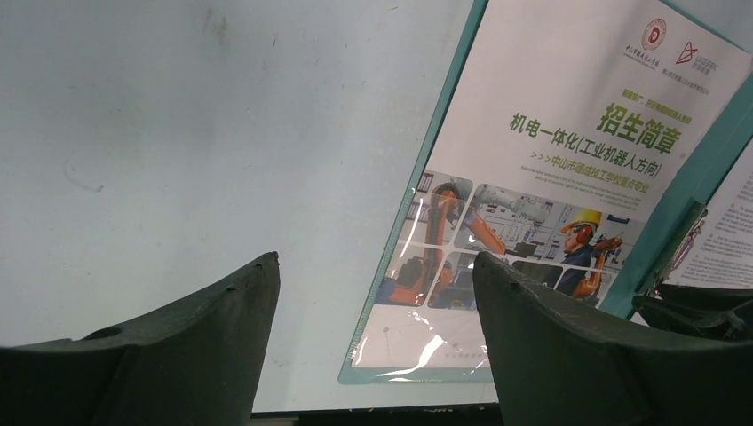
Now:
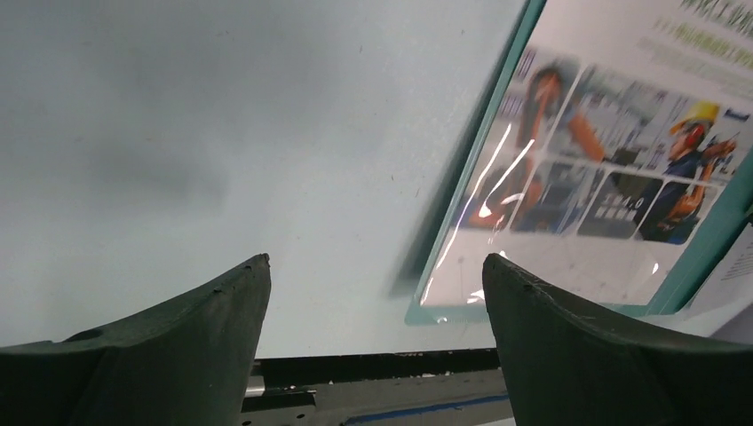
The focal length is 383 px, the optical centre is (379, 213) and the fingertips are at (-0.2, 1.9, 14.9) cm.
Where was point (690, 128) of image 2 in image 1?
[579, 228]
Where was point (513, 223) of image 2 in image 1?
[430, 300]
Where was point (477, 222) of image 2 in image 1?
[398, 299]
